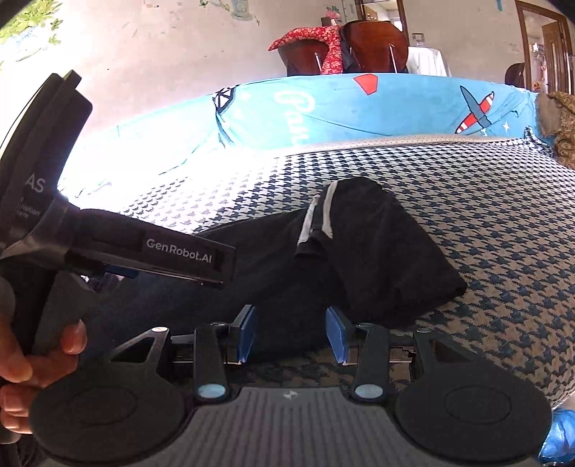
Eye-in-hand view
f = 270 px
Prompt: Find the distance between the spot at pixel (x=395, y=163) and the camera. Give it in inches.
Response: ~16 inches.

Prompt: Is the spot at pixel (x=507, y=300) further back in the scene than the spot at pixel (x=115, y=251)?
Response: Yep.

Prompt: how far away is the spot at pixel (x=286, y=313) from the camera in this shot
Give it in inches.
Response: ~7 inches.

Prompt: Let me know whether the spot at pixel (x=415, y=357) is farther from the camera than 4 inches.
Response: Nope.

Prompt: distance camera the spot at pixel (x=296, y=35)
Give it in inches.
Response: ~40 inches.

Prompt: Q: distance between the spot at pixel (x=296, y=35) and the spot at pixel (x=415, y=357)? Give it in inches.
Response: ~58 inches.

